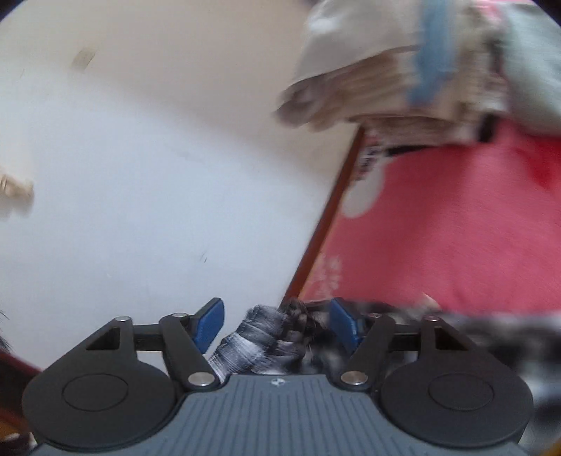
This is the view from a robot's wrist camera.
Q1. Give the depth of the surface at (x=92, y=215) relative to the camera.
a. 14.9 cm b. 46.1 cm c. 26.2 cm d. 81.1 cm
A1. d

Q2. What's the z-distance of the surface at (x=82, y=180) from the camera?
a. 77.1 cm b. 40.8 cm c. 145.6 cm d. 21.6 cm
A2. a

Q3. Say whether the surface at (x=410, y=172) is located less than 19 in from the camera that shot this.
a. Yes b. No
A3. a

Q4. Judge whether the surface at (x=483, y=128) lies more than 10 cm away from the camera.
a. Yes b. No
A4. a

